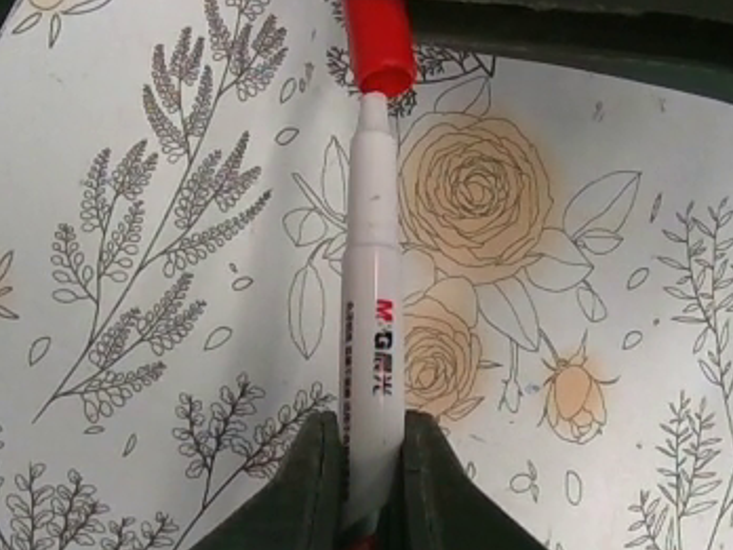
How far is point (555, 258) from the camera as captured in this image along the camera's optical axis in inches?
7.95

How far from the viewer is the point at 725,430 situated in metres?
0.210

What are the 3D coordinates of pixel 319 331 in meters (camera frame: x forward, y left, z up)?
(0.187, 0.011, -0.013)

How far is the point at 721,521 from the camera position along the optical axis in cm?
20.8

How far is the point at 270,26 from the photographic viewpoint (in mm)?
189

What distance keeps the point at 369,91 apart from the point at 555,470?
106 mm

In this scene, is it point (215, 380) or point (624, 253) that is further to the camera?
point (624, 253)

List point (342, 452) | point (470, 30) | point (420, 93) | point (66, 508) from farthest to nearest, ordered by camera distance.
point (420, 93) → point (66, 508) → point (470, 30) → point (342, 452)

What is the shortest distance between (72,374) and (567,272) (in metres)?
0.117

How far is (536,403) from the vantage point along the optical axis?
0.650 ft

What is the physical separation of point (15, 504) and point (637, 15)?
0.491 ft

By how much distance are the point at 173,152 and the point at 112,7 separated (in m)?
0.033

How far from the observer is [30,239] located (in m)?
0.174

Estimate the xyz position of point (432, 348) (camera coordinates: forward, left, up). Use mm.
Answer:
(193, -16, -17)

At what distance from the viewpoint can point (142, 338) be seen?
0.178m

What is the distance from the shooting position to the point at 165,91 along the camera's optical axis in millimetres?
183

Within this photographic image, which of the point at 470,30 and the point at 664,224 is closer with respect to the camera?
the point at 470,30

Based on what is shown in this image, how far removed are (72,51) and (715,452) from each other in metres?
0.181

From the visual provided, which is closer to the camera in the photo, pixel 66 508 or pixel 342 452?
pixel 342 452

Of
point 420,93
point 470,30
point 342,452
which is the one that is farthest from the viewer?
point 420,93

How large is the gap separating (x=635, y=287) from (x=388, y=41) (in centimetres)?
9.9

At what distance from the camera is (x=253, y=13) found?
18.8 centimetres

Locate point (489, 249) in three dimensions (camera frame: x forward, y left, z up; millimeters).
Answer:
(198, -29, 6)
